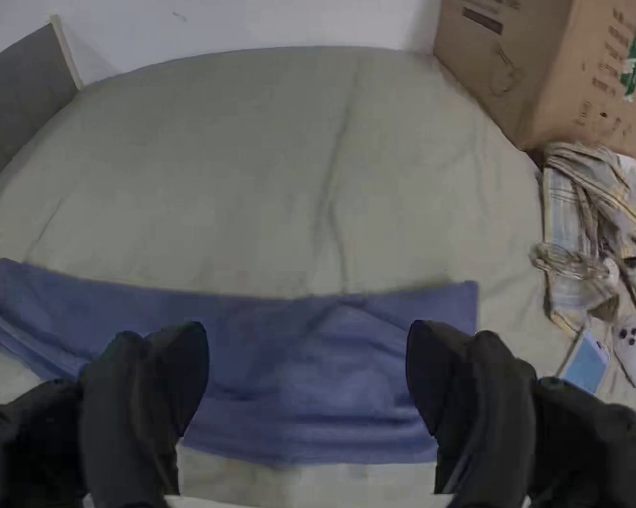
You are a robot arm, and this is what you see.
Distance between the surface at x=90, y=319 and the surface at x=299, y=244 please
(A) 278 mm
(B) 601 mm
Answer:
(A)
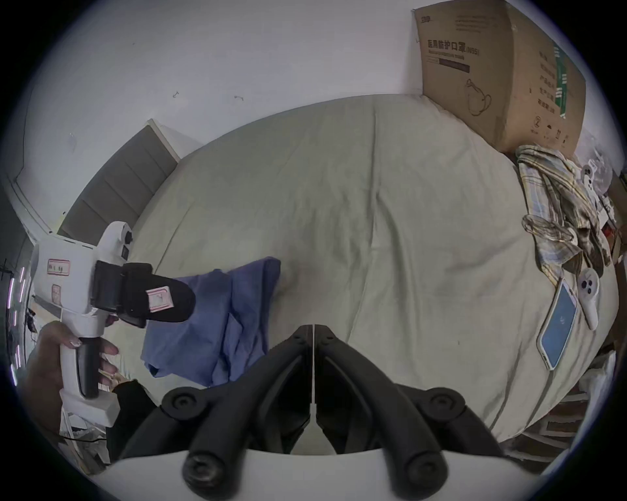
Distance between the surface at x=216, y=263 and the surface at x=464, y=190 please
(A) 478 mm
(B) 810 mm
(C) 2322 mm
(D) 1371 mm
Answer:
(A)
